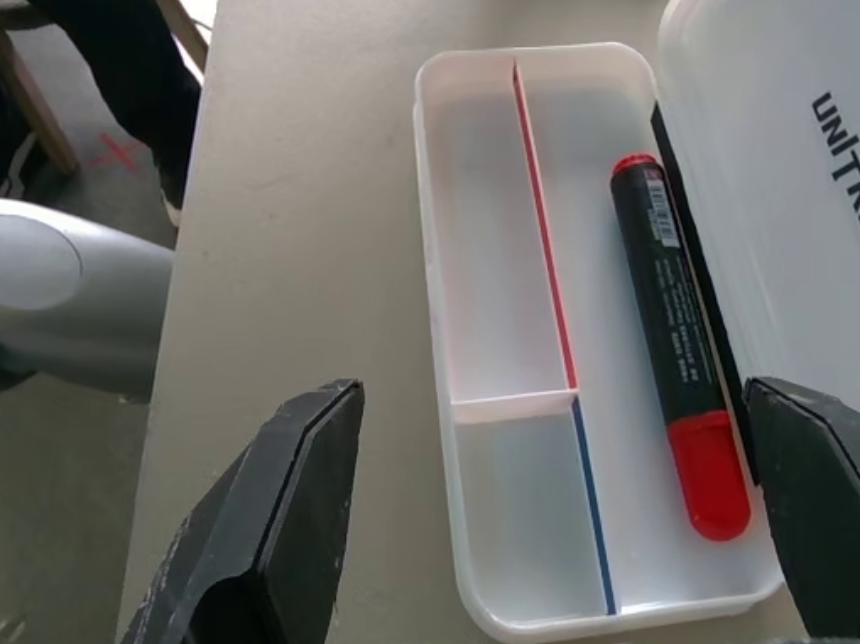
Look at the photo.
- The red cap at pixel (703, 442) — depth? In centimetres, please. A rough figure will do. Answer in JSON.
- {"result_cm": 18}
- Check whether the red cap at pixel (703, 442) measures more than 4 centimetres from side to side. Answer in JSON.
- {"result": false}
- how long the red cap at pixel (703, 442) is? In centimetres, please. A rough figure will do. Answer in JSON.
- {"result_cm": 3}
